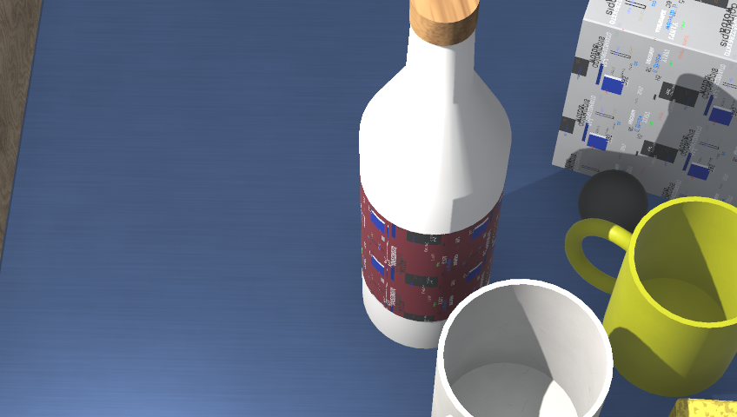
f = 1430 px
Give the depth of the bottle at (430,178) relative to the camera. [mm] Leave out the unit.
685

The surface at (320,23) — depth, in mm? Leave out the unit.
970

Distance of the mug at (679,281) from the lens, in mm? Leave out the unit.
873

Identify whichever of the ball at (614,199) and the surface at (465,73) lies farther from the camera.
ball at (614,199)

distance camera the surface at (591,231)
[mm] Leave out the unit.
801

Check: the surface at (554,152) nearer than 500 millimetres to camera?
no

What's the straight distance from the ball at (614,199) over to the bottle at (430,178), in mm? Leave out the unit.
209

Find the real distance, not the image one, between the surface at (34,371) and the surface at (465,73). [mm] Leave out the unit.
357

